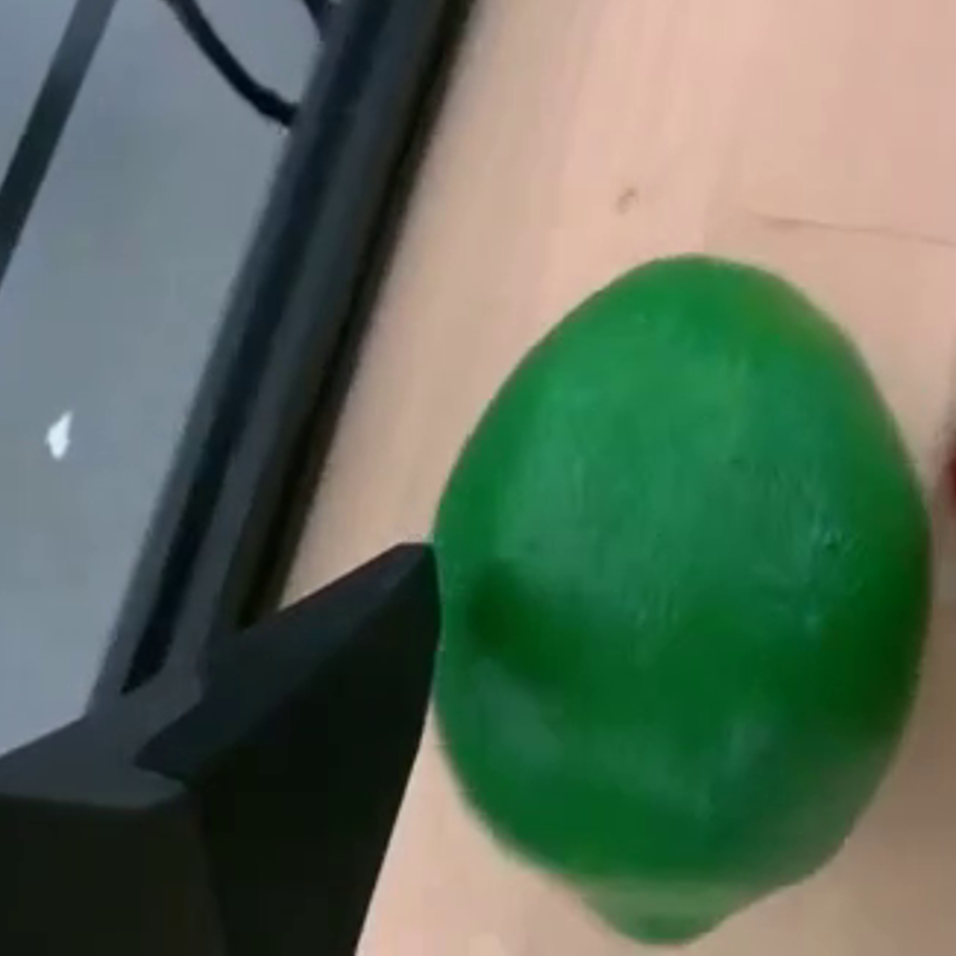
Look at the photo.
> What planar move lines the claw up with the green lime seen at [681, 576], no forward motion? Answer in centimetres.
left by 0.4 cm, up by 0.9 cm
